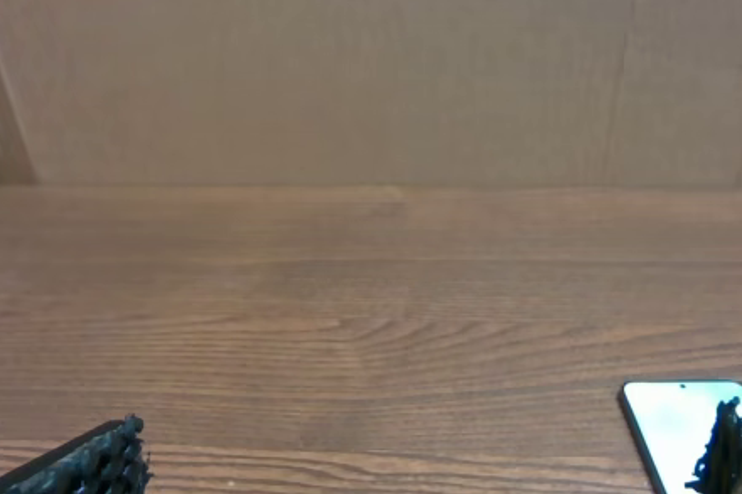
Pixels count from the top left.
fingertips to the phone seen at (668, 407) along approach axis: 18 cm
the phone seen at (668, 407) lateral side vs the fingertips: right
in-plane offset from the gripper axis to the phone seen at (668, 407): right 15 cm, down 14 cm
